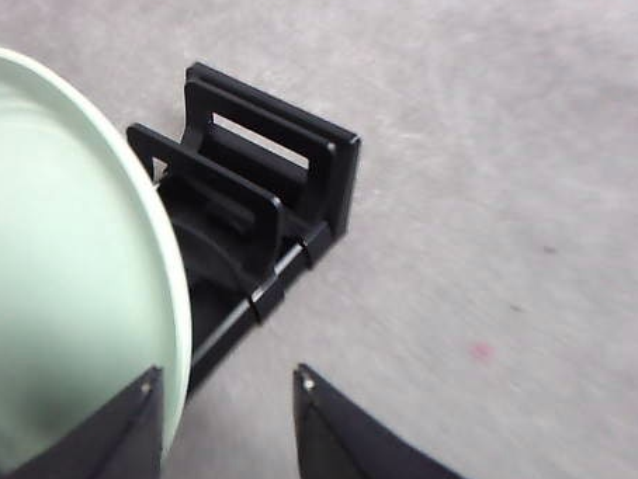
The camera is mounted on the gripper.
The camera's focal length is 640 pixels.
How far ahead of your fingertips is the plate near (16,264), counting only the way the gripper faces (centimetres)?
13.4
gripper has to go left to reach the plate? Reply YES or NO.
YES
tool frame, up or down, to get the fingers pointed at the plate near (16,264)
down
